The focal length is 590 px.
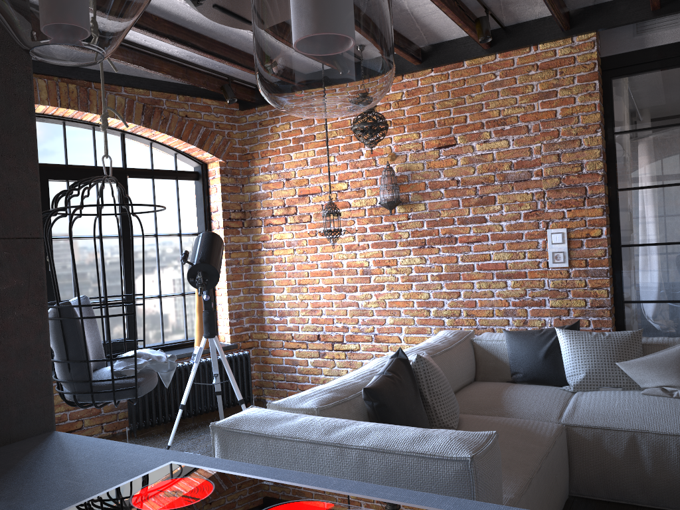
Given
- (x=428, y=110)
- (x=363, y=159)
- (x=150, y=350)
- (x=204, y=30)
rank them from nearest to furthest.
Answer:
1. (x=150, y=350)
2. (x=204, y=30)
3. (x=428, y=110)
4. (x=363, y=159)

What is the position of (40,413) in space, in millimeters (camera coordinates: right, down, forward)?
(-764, 394, 1501)

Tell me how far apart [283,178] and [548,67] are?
2268 millimetres

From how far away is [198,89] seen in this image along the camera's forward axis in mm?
4959

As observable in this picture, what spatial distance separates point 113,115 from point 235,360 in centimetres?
216

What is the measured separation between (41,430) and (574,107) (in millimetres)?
3580

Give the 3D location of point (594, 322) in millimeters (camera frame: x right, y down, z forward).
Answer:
(1658, 415, 3844)

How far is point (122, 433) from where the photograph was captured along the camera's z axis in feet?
14.5

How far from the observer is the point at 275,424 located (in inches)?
84.2

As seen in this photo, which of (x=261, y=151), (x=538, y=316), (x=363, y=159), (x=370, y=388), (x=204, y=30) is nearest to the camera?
(x=370, y=388)

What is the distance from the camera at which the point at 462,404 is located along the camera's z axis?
3239 mm

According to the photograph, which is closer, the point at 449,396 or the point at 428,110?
the point at 449,396

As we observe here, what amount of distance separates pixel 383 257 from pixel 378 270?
0.38 feet

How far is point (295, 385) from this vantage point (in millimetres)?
5073

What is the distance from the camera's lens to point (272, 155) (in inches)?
201

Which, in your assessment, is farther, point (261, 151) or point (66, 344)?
point (261, 151)

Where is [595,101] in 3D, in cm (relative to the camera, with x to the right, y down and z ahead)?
(164, -101, 379)

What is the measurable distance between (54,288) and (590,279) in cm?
317

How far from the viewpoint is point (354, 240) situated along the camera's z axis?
4723 mm

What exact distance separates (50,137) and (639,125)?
4104 centimetres

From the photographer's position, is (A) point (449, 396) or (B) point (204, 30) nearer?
(A) point (449, 396)

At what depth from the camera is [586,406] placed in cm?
301

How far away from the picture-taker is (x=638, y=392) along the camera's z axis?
311cm
